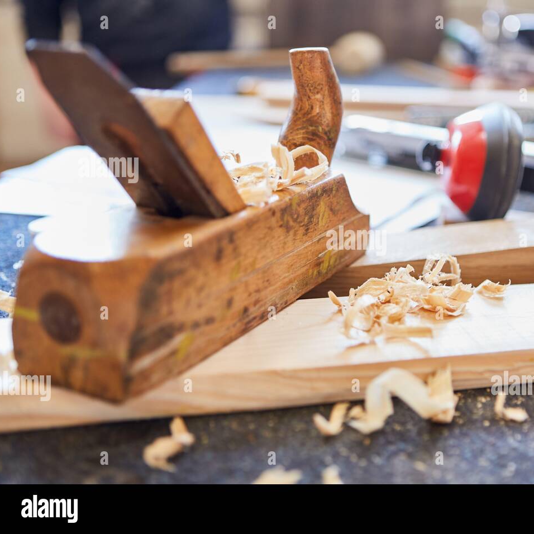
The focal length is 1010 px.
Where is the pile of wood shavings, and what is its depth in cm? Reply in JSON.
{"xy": [404, 299], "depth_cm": 63.2}
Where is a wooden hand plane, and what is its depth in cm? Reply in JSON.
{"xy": [172, 233], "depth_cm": 55.6}
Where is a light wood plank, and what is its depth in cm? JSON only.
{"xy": [482, 253], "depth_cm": 70.7}
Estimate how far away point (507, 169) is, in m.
0.77
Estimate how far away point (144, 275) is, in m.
0.53
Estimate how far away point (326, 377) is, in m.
0.58
